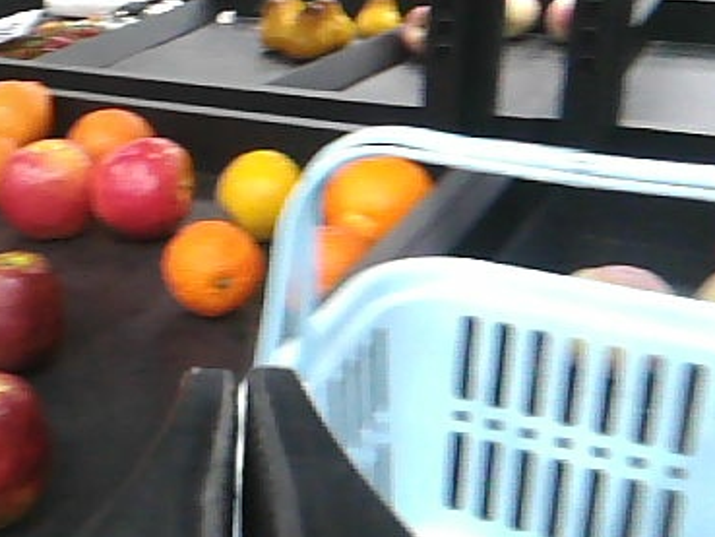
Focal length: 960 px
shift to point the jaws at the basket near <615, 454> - right by 17.8 cm and down by 19.8 cm
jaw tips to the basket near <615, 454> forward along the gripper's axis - 26.9 cm
